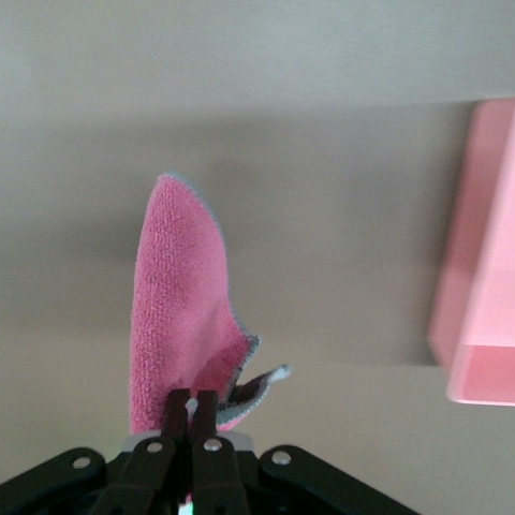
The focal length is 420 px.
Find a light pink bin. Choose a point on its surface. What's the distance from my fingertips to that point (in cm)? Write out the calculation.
Where the fingertips would meet: pixel (195, 410), depth ≈ 16.4 cm
Light pink bin: pixel (497, 317), depth ≈ 51.5 cm
Ahead = object depth - fingertip depth = 51.5 - 16.4 = 35.1 cm
Right of the fingertips ≈ 35.5 cm
Down from the fingertips ≈ 1.3 cm
Total distance = sqrt(ahead^2 + right^2 + down^2) = sqrt(35.1^2 + 35.5^2 + 1.3^2) = 49.9 cm
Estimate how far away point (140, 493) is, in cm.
9.1
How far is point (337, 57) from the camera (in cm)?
42.5
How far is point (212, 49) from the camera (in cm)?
43.5
